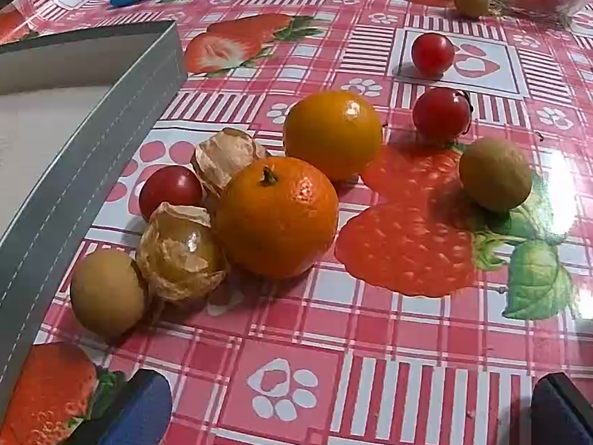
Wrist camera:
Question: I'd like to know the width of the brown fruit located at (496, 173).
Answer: The brown fruit located at (496, 173) has a width of 2.6 centimetres.

